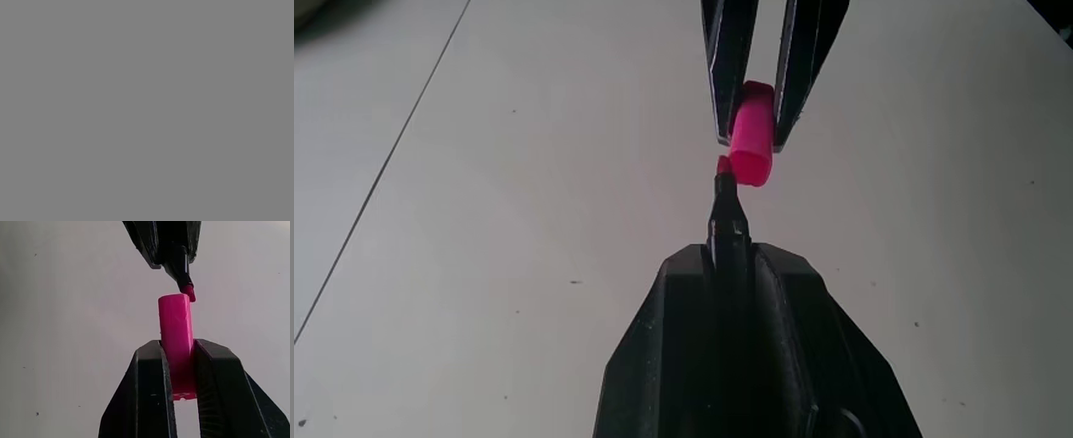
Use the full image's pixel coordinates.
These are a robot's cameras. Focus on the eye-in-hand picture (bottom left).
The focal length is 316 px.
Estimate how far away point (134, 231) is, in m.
0.121
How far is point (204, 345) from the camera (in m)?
0.094
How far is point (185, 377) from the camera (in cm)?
9.5
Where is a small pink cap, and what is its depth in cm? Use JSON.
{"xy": [176, 335], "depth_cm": 9.9}
